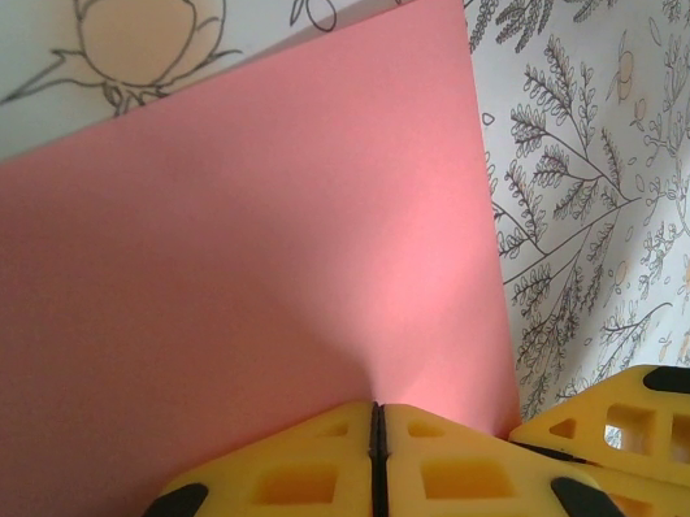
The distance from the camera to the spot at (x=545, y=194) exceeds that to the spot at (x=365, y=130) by 0.043 m.
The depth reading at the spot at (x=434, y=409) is 0.108 m.
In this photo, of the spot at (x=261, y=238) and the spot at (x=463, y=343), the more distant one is the spot at (x=463, y=343).
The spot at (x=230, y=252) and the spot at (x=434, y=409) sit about 0.062 m from each other.
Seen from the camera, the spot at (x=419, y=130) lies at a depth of 0.087 m.
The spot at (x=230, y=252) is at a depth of 0.069 m.
